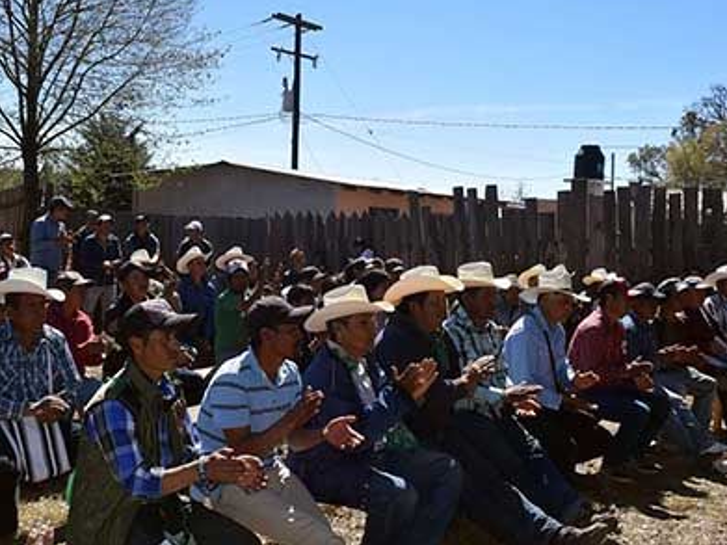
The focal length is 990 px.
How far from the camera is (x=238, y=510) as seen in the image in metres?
4.29

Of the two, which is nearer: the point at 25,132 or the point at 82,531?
the point at 82,531

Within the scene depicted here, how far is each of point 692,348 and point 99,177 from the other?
16319 millimetres

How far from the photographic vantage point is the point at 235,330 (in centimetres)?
844

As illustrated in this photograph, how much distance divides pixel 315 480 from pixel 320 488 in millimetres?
44

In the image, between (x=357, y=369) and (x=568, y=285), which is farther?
(x=568, y=285)

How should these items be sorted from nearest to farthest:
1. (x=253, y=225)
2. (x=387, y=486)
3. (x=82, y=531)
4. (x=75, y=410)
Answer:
(x=82, y=531) < (x=387, y=486) < (x=75, y=410) < (x=253, y=225)

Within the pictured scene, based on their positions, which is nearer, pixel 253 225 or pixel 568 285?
pixel 568 285

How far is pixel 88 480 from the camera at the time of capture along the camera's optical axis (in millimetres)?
3743

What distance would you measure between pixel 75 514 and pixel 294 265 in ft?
30.2

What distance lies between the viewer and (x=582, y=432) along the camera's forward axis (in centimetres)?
673

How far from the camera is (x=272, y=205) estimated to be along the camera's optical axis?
83.4 feet

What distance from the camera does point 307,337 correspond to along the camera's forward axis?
847cm

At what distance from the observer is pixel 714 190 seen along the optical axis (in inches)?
448

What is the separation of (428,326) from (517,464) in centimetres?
100

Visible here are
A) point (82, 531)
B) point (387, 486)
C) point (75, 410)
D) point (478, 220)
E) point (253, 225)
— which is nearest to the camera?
point (82, 531)

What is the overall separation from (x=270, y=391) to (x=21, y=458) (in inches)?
64.8

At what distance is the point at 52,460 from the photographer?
5316 mm

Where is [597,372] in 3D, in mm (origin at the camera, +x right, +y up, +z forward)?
(1649, -708, 7112)

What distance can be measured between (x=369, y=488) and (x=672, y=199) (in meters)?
7.82

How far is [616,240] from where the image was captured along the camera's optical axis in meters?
11.6

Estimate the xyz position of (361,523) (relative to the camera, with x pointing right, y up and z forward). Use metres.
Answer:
(-0.01, -1.52, 6.01)

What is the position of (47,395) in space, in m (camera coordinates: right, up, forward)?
(-1.76, -0.68, 5.42)
